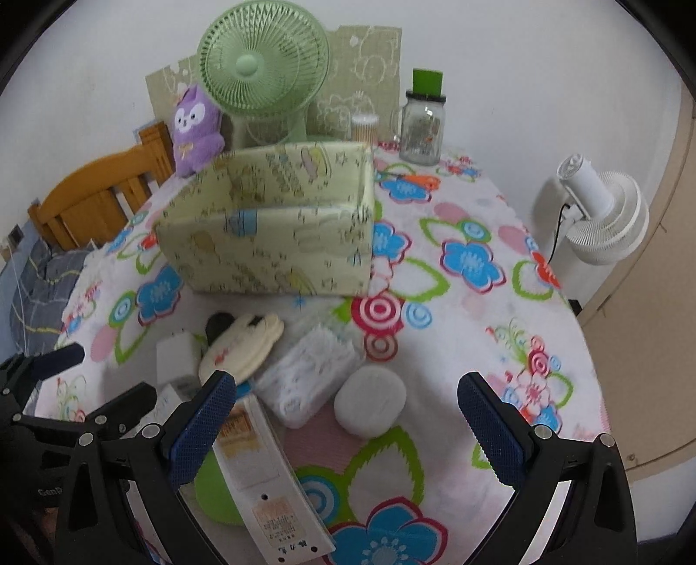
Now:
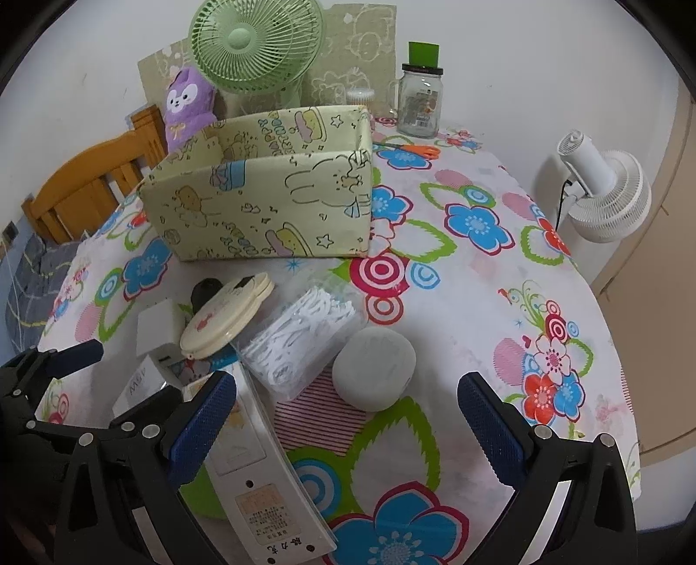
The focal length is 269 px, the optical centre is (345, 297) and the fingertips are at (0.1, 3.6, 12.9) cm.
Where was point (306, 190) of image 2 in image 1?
[312, 242]
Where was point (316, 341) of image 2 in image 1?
[321, 378]
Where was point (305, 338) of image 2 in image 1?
[311, 375]
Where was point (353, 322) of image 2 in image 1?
[352, 361]
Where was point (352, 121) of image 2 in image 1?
[356, 159]
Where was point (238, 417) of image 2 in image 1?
[255, 442]
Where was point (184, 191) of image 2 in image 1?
[199, 235]
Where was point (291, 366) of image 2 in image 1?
[299, 399]
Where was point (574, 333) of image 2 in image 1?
[556, 367]
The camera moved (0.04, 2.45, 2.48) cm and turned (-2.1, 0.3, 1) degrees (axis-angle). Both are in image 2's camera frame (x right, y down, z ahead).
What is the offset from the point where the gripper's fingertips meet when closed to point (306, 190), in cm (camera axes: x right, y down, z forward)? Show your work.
Match in image 1: (312, 242)
Lens distortion: too large to triangulate
Estimated depth ≈ 17.2 cm
Right of the camera ≈ -2.7 cm
Down from the camera ≈ -7.4 cm
Offset = (right, down, depth) − fingertips = (-2.7, -7.4, 17.2) − (0.1, 3.6, 12.9) = (-2.8, -11.0, 4.3) cm
Between the fingers? no
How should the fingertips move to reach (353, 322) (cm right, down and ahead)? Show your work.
Match in image 1: (352, 361)
Lens distortion: small
Without the rotation = (352, 361) rotated by (2.1, -0.3, -1) degrees = (352, 351)
Shift in y = 351 − 322 = 29 px
Pixels from centre = 351 − 297 = 54 px
Depth = (focal length × move down − pixels from centre × move ahead) ÷ shift = (269 × 2.45 − 54 × 2.48) ÷ 29 = (659.05 − 133.92) ÷ 29 = 525.13 ÷ 29 = 18.1 cm
Right of the camera = (x − centre x) × depth ÷ focal length = (353 − 345) × 18.1 ÷ 269 = 0.5 cm
Down from the camera = (y − centre y) × depth ÷ focal length = (322 − 297) × 18.1 ÷ 269 = 1.7 cm
Offset = (right, down, depth) − fingertips = (0.5, 1.7, 18.1) − (0.1, 3.6, 12.9) = (0.4, -1.9, 5.2) cm
Between the fingers? no
